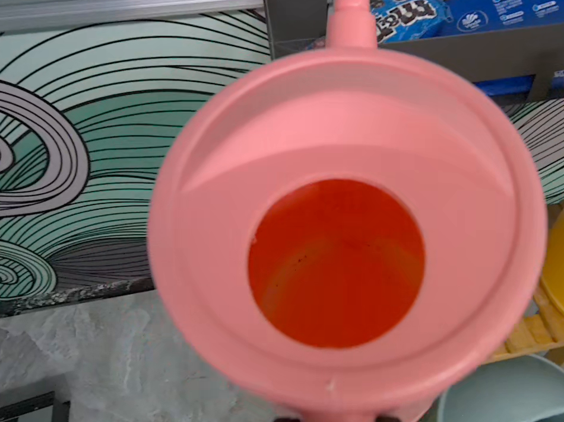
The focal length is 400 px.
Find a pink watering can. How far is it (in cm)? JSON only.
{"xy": [380, 144], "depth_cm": 10.2}
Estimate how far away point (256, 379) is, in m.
0.079
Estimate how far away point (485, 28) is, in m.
0.336
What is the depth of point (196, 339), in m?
0.084
